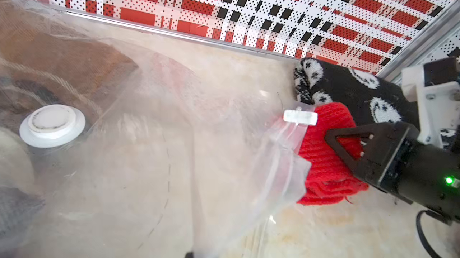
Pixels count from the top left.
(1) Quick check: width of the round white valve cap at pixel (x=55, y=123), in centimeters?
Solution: 4.6cm, roughly.
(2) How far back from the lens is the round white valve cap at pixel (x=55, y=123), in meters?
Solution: Estimated at 0.266m.
